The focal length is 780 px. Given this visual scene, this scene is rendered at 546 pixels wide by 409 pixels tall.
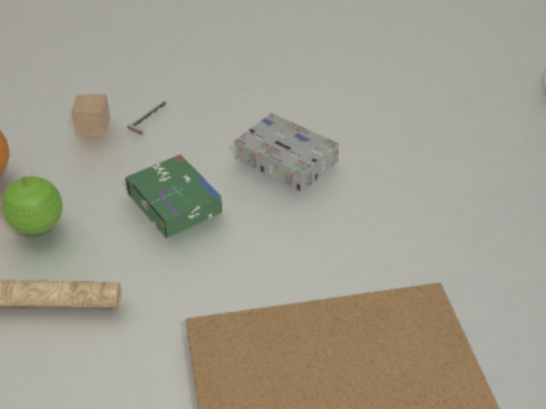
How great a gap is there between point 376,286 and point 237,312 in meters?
0.14

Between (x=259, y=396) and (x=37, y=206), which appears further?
(x=37, y=206)

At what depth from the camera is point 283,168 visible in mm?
854

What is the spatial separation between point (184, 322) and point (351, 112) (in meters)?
0.37

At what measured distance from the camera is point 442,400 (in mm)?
634

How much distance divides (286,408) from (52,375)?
0.692ft

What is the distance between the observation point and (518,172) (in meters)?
0.88

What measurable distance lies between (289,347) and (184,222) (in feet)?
0.65

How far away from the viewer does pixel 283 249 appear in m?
0.79

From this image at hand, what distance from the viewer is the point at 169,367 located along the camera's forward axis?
2.239 feet

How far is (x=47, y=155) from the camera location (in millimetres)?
904

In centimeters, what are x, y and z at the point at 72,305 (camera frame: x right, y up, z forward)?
(-18.7, -9.4, 72.0)

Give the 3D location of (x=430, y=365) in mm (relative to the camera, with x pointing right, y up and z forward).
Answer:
(133, -136, 660)

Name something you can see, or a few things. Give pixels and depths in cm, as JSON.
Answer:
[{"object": "block", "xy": [91, 115], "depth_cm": 90.9}, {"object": "box", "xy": [174, 196], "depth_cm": 81.4}]

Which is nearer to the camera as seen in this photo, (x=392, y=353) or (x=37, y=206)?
(x=392, y=353)

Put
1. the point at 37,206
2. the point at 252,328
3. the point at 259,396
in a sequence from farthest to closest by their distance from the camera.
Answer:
the point at 37,206, the point at 252,328, the point at 259,396

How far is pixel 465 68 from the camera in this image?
1036 mm

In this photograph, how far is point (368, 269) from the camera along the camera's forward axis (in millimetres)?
771
